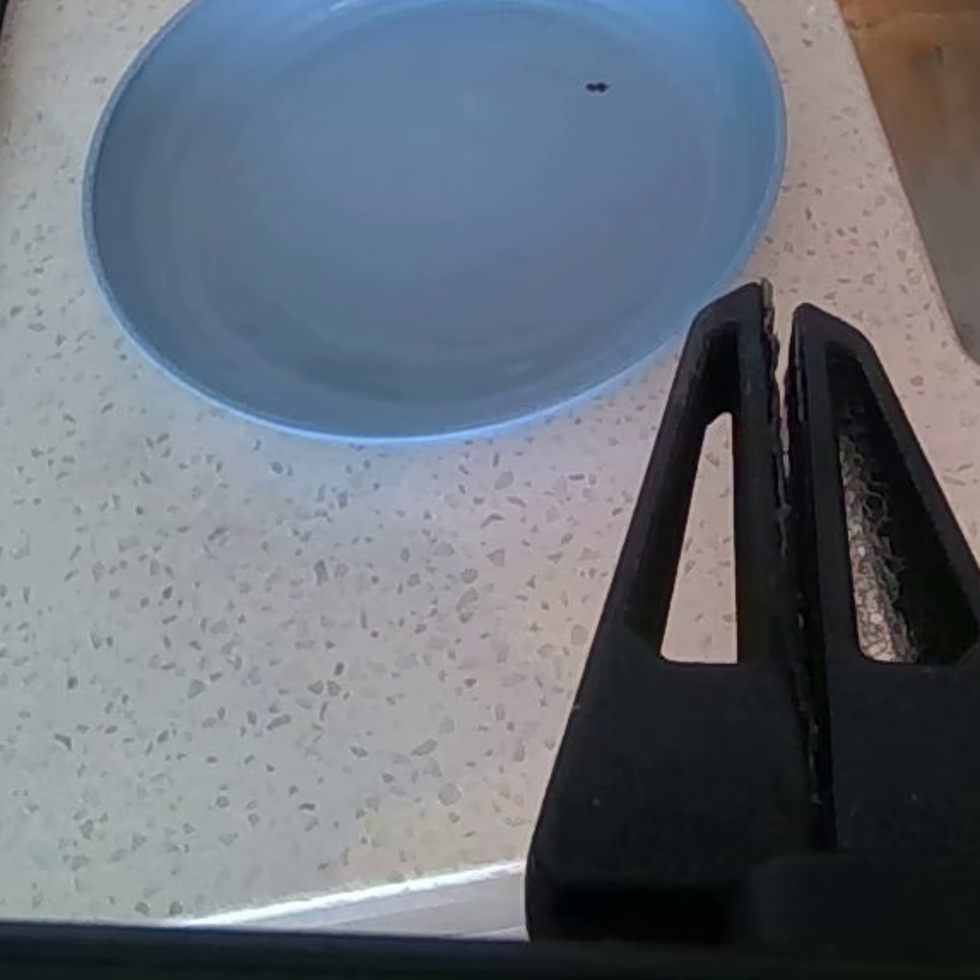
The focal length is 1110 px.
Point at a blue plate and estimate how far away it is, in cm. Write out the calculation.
Pixel: (435, 159)
Edge pixels: (83, 236), (783, 109)
Apparent span = √((783 - 83)² + (236 - 109)²) = 711 px
True span ≈ 20.0 cm
Distance from the camera = focal length × true span / apparent span = 1110 × 20.0 / 711 = 31.2 cm
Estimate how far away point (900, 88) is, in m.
0.658
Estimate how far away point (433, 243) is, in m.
0.332
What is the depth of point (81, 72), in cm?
36.8
